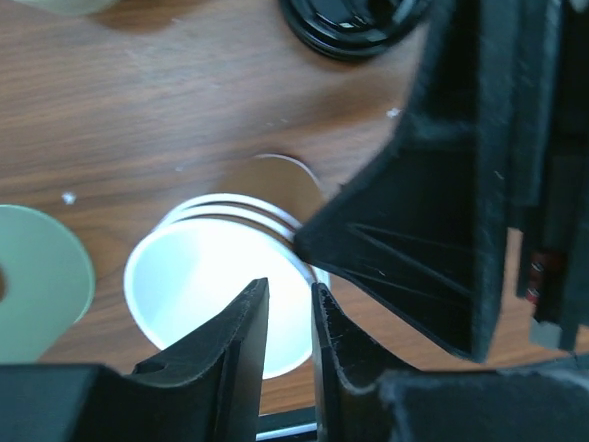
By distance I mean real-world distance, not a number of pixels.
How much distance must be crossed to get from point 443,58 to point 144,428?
0.247 feet

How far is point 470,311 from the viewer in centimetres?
11.0

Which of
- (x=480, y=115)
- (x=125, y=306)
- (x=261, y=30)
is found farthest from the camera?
(x=125, y=306)

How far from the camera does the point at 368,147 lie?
0.880 feet

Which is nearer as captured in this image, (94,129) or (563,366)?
(94,129)

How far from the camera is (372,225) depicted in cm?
12.3

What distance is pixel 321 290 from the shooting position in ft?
0.414

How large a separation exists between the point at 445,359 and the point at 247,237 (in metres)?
0.250

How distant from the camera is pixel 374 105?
260 mm

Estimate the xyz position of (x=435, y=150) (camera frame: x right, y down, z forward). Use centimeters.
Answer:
(3.2, -1.6, 8.7)

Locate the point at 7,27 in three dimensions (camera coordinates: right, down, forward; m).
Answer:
(-0.177, -0.119, 0.246)

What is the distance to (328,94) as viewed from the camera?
25.8 centimetres

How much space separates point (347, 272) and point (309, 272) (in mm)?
19

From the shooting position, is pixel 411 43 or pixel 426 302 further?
pixel 411 43

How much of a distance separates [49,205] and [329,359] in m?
0.275

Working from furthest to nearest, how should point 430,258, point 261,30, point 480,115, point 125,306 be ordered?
1. point 125,306
2. point 261,30
3. point 430,258
4. point 480,115

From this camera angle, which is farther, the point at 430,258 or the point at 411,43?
the point at 411,43

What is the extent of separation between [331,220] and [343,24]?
13.4 cm

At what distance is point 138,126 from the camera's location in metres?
0.264

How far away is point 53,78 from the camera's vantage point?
0.837 ft

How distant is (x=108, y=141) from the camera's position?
267 mm

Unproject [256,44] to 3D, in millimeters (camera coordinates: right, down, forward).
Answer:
(-24, -112, 249)
